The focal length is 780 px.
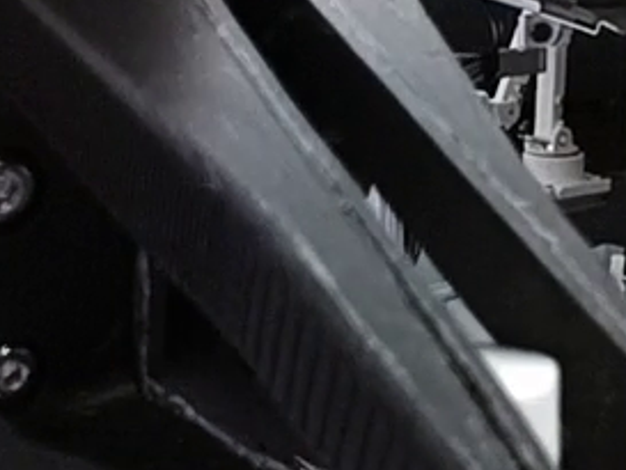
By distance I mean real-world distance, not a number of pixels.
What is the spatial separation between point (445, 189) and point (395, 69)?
0.046ft

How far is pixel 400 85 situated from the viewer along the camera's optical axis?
2.81 inches

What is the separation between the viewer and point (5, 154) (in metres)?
0.073

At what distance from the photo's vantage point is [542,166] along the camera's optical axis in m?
1.310

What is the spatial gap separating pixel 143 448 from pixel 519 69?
791 millimetres

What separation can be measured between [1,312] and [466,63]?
716 millimetres

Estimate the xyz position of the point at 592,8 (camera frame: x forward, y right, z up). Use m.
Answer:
(0.632, 0.236, 0.202)

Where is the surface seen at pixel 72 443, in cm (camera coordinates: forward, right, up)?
(8.0, -2.7, -2.2)

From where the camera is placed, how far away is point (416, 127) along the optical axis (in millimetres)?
68

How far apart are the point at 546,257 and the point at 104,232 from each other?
0.045m

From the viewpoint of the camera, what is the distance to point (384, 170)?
7.1 centimetres

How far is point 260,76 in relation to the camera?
6.4cm

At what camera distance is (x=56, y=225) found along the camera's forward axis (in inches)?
3.09

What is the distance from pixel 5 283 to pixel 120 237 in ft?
0.043

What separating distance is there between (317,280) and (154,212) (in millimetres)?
15

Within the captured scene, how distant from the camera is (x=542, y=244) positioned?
0.063 metres

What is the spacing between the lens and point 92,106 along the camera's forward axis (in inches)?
2.37

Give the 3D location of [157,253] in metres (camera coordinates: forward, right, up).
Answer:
(0.061, -0.012, -0.001)
